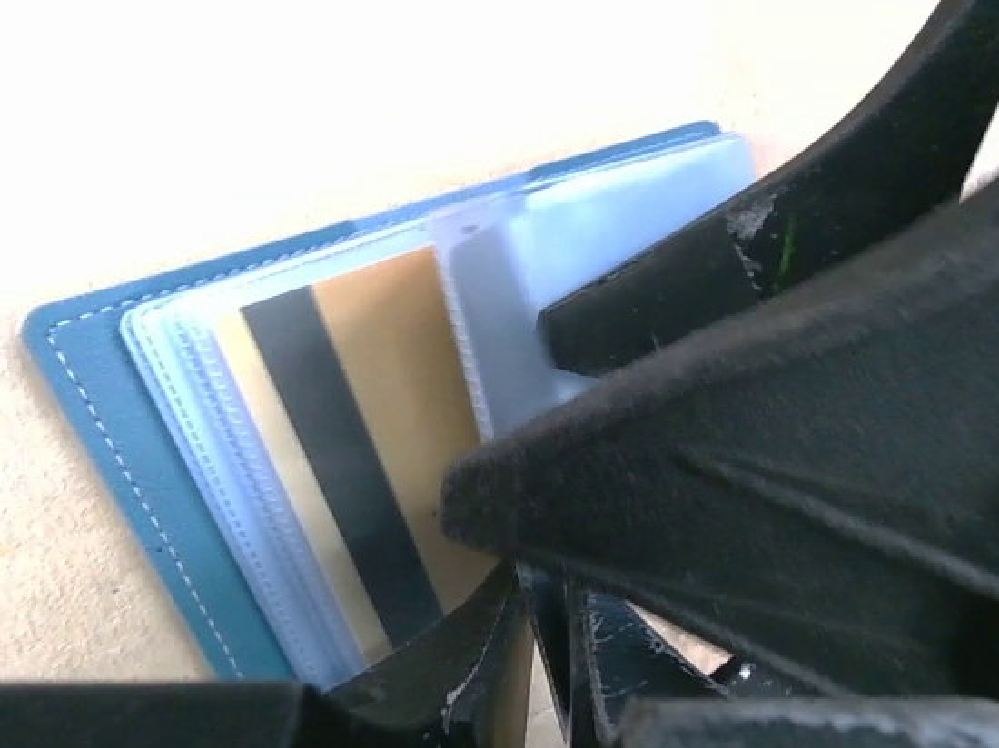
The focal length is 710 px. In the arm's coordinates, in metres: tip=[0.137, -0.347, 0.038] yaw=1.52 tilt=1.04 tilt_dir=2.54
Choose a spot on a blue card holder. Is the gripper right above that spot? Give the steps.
Blue card holder: at (75, 344)
Going straight down, the gripper lands at: (551, 560)
Error right in the picture ≈ -0.079 m
Error up in the picture ≈ 0.040 m
Picture right, in the arm's axes = (cos(yaw), sin(yaw)) = (cos(1.52), sin(1.52)) = (0.051, 0.999)
Picture up, in the arm's axes = (-sin(yaw), cos(yaw)) = (-0.999, 0.051)
Move = error right · picture right + error up · picture up = -0.079 · (0.051, 0.999) + 0.040 · (-0.999, 0.051) = (-0.044, -0.077) m
Goal = tip + move = (0.137, -0.347) + (-0.044, -0.077) = (0.093, -0.424) m
Length of the move = √((-0.044)² + (-0.077)²) = 0.089 m
Lined up (within 0.02 m)? 0.089 ≥ 0.02, so no
